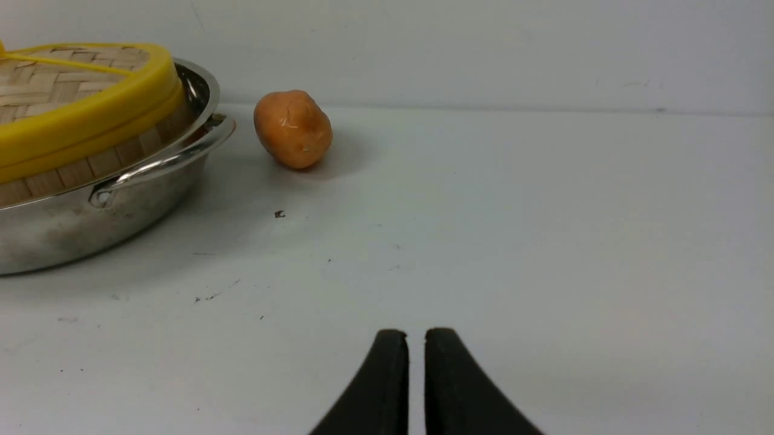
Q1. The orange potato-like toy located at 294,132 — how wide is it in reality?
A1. ~0.072 meters

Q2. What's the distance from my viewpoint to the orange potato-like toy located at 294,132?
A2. ~0.442 meters

